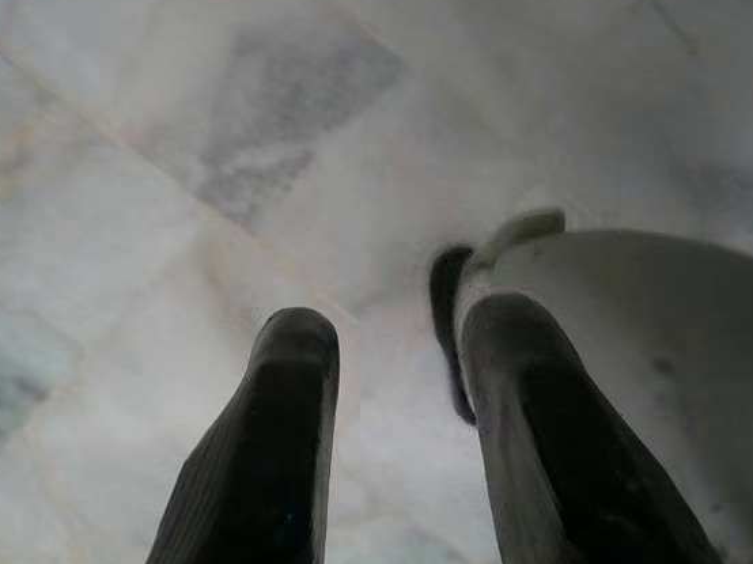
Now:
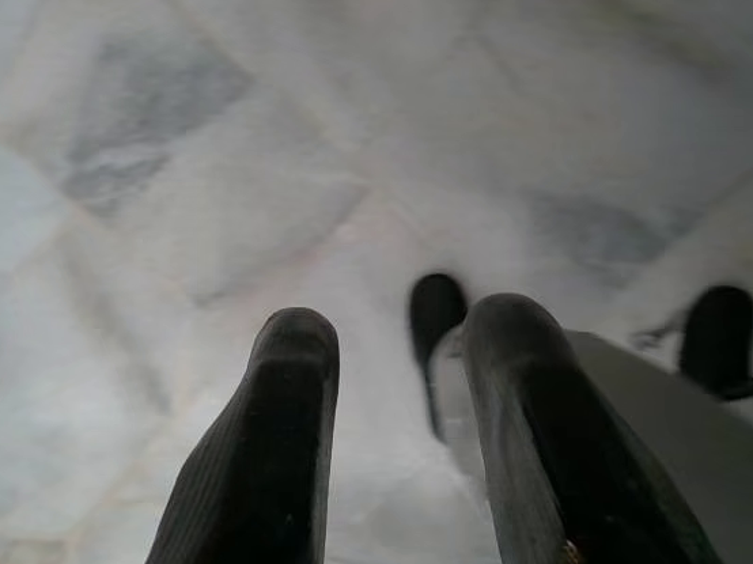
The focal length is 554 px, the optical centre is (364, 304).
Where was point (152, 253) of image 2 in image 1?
[300, 257]
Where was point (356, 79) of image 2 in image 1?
[517, 58]
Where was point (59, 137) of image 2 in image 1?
[191, 141]
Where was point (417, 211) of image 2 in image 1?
[588, 195]
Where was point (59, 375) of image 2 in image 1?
[202, 393]
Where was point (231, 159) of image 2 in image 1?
[383, 152]
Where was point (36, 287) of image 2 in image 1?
[172, 302]
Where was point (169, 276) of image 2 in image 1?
[319, 281]
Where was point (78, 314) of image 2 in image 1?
[220, 327]
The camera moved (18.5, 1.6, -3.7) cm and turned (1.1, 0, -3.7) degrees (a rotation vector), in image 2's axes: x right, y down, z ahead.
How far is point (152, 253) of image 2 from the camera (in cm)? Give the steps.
Match in image 1: (300, 257)
Lens distortion: small
Without the rotation = (300, 257) rotated by (-1.1, 0, 3.7) degrees = (303, 264)
Parallax in x = 303 - 152 = 151 px
Pixels from centre = 303 - 364 = -61 px
Depth = (focal length * move right - pixels from centre * move ahead) / parallax = (554 * 18.5 - (-61) * (-3.7)) / 151 = (10249 - 225.7) / 151 = 10023.3 / 151 = 66.4 cm
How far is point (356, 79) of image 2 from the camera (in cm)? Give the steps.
Match in image 1: (517, 58)
Lens distortion: small
Without the rotation = (517, 58) rotated by (-1.1, 0, 3.7) degrees = (531, 81)
Parallax in x = 531 - 356 = 175 px
Pixels from centre = 531 - 364 = 167 px
Depth = (focal length * move right - pixels from centre * move ahead) / parallax = (554 * 18.5 - 167 * (-3.7)) / 175 = (10249 - (-617.9)) / 175 = 10866.9 / 175 = 62.1 cm
